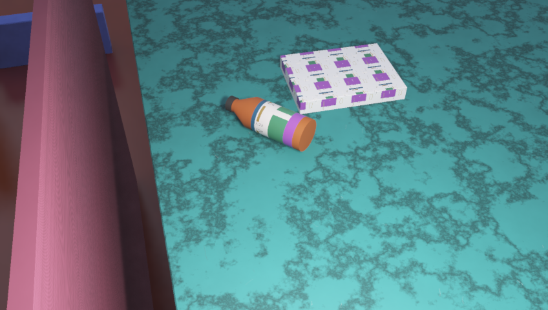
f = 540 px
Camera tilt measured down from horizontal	44 deg
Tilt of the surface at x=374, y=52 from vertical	90 deg
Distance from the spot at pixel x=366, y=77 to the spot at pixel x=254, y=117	27.0 cm
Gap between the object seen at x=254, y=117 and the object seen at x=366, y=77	4.6 cm
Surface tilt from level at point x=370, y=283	0 deg
